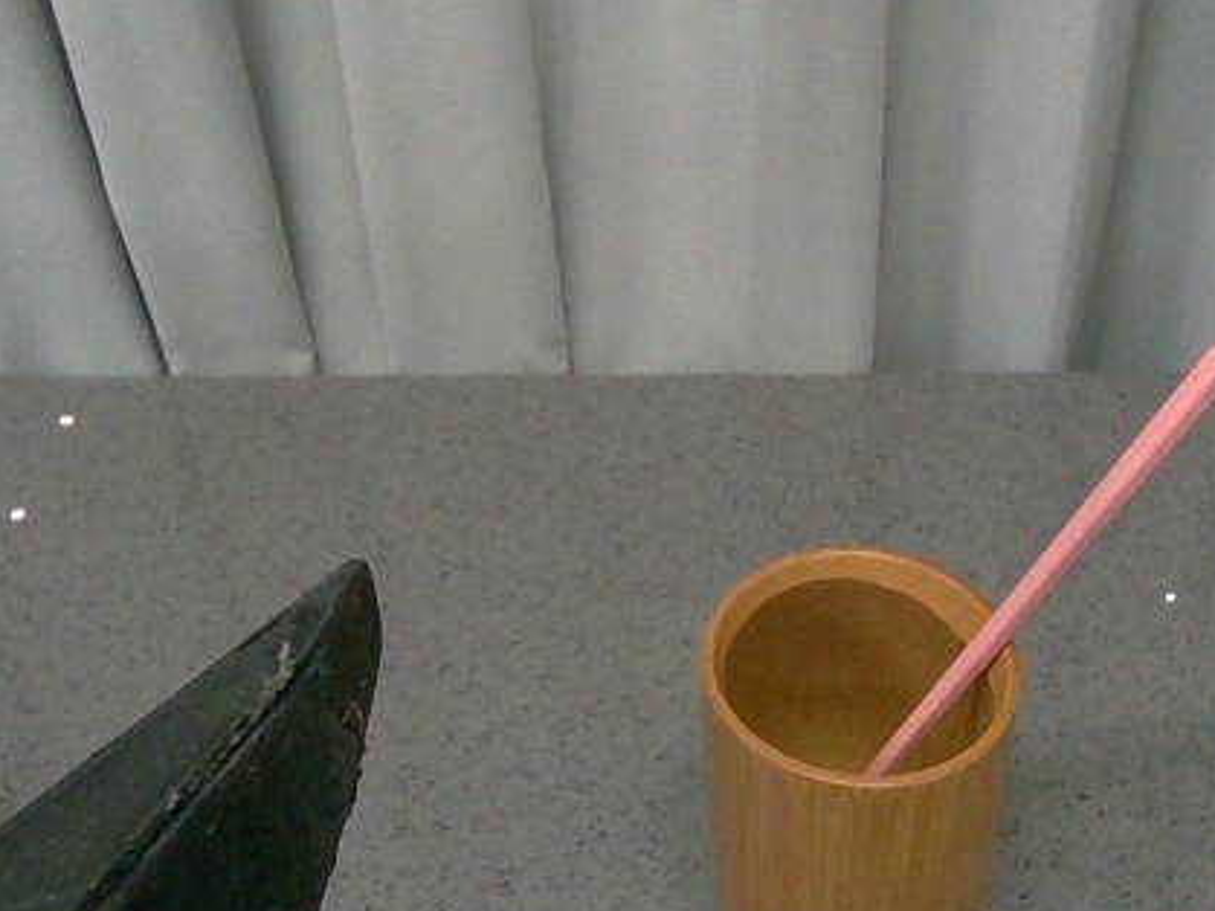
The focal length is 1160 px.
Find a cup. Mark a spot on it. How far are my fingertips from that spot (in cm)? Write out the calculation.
Where the fingertips would meet: at (828, 593), depth ≈ 10.0 cm
Cup: at (848, 871), depth ≈ 28.4 cm
Forward = object depth - fingertip depth = 28.4 - 10.0 = 18.4 cm
Right of the fingertips ≈ 2.0 cm
Down from the fingertips ≈ 11.1 cm
Distance = √(forward² + right² + down²) = √(18.4² + 2.0² + 11.1²) = 21.6 cm
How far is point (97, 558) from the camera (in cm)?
51.7
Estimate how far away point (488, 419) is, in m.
0.60
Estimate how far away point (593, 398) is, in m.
0.62
